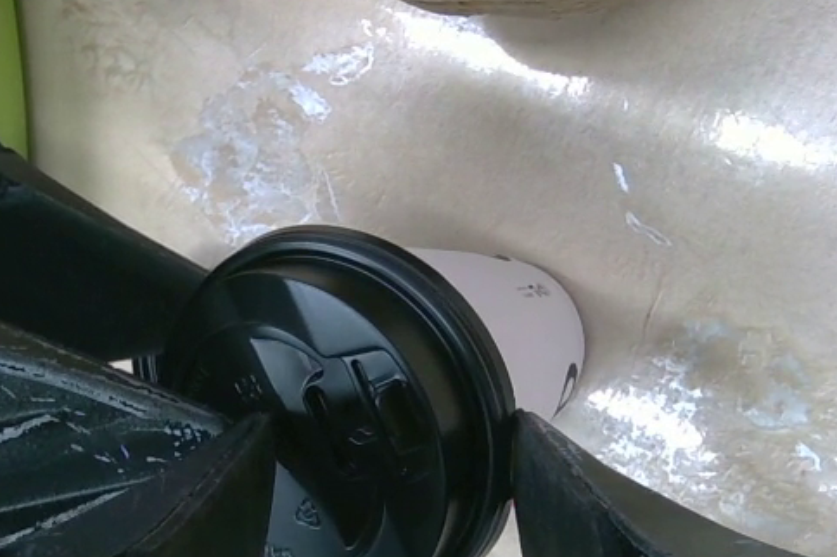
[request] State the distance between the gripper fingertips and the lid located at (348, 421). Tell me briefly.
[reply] Looks like 17 millimeters.
